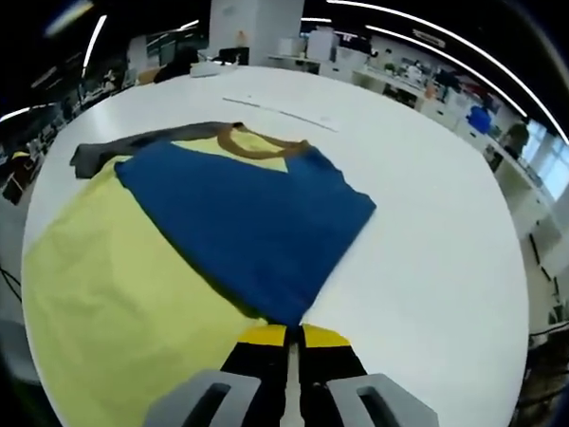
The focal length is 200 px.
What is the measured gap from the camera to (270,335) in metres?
0.084

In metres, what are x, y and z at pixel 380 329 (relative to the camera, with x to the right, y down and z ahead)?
(0.069, 0.082, 0.115)

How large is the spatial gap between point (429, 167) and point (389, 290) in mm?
281

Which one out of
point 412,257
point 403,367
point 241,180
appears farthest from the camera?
point 241,180

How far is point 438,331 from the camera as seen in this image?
0.110 meters

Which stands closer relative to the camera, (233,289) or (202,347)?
(202,347)

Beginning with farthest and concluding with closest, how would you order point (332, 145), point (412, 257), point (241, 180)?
point (332, 145) → point (241, 180) → point (412, 257)

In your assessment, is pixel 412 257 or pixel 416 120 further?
pixel 416 120

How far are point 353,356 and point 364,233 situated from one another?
0.410ft

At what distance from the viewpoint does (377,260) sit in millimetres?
156

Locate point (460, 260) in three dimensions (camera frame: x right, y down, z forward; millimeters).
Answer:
(201, 48, 161)

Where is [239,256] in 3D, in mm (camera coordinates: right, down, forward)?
(-33, 31, 142)

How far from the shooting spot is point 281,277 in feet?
0.432

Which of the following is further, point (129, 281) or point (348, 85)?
point (348, 85)

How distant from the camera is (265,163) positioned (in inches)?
8.87

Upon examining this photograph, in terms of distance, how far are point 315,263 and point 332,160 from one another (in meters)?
0.158

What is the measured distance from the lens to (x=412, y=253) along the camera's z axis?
0.163 meters

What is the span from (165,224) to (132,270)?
0.052 meters

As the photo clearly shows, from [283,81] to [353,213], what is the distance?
0.656 metres

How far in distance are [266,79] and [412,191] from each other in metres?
0.669

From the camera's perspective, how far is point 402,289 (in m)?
0.137

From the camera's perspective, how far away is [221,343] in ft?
0.341

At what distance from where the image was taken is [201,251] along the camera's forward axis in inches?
5.69
